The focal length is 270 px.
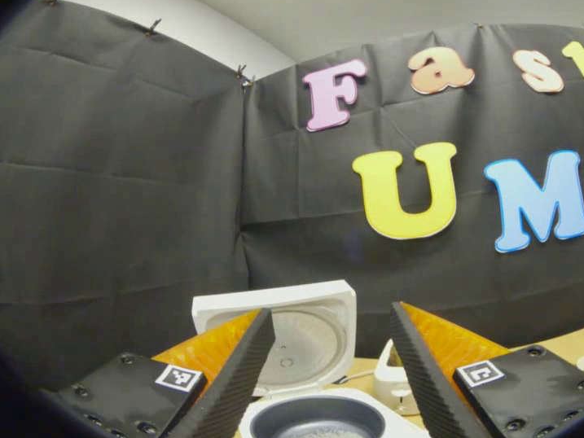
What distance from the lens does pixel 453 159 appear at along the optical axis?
672 mm

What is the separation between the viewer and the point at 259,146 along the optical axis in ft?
3.748

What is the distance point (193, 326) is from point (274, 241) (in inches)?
19.84

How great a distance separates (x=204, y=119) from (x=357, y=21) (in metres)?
2.040

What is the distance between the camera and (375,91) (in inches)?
33.16

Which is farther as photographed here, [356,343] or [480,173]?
[356,343]

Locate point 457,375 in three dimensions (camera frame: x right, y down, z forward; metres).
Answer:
(0.055, 0.067, 0.063)

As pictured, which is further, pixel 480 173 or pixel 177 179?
pixel 177 179

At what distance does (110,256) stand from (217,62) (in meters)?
1.131

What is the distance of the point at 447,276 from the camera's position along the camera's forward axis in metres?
0.664

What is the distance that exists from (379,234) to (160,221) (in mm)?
743

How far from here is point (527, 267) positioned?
0.511m

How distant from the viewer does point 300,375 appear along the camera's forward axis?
411 millimetres

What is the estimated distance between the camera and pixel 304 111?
1018 millimetres

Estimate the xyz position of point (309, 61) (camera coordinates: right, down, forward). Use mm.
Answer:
(61, -858, 1038)

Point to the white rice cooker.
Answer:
[325,431]

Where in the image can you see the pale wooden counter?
(577, 346)

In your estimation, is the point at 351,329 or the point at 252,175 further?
the point at 252,175

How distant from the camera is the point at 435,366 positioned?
0.244 feet
